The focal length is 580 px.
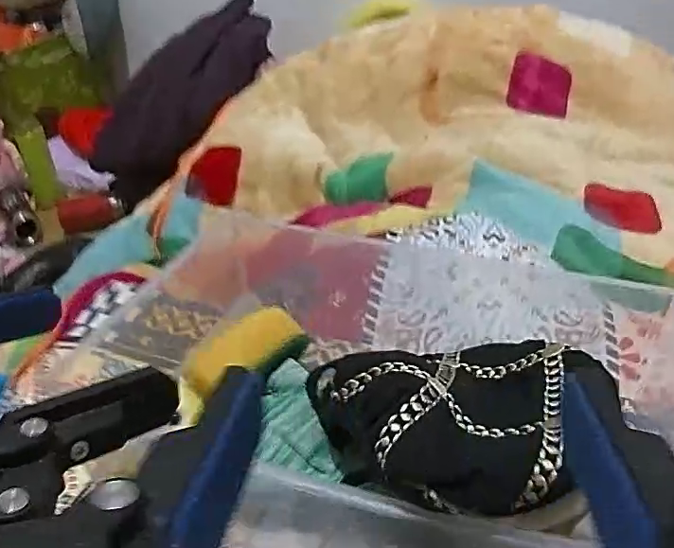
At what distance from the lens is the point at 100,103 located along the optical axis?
174.4 cm

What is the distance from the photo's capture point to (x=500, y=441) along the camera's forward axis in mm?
160

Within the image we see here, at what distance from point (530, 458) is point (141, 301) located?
19.0 cm

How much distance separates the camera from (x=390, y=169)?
65.3 cm

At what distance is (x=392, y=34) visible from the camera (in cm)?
80.0

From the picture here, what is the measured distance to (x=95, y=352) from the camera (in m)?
0.247

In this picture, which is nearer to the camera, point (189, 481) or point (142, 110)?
point (189, 481)

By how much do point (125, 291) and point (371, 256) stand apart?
19.5 centimetres

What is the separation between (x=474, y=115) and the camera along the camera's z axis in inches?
28.07

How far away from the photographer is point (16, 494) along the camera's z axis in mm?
98

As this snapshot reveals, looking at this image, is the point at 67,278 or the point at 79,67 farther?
the point at 79,67

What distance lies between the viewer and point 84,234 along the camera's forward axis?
37.48 inches

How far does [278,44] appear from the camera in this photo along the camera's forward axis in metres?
1.644

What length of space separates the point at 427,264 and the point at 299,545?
21.9 centimetres

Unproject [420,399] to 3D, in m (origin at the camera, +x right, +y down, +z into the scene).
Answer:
(0.026, 0.039, 0.179)

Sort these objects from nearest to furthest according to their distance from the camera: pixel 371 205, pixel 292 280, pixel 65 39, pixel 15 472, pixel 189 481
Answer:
pixel 189 481
pixel 15 472
pixel 292 280
pixel 371 205
pixel 65 39

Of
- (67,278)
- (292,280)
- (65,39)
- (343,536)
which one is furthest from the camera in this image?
(65,39)

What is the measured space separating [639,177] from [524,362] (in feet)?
1.674

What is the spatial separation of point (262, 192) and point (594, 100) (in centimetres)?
45.8

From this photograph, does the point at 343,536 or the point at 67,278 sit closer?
the point at 343,536

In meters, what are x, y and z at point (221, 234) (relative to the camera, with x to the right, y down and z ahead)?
(-0.065, -0.022, 0.326)

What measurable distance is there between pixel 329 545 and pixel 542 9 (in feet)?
2.658

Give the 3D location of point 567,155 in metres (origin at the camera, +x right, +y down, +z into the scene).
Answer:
(0.267, -0.137, 0.637)
